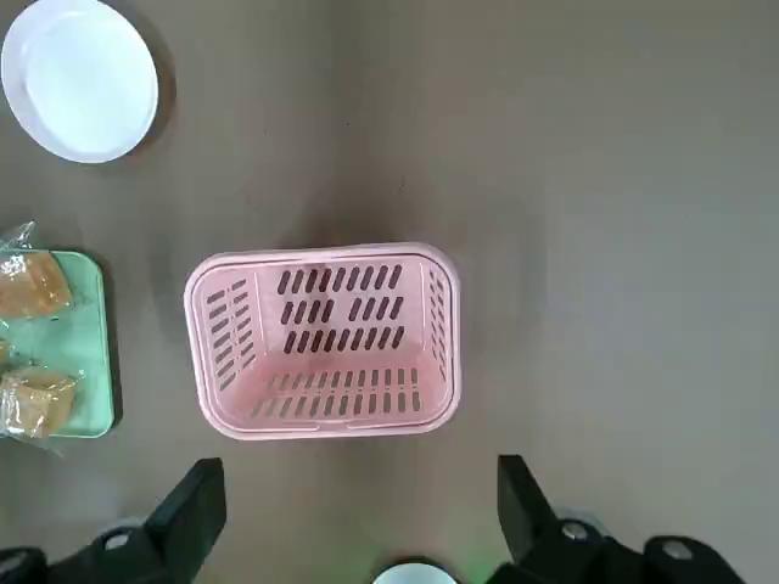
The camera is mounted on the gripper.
The pink basket near (318, 343), compared to the white plate near (77, 66), appears on the right side in the image.
Toward the white plate near (77, 66), the pink basket near (318, 343) must move in the image in this vertical direction: up.
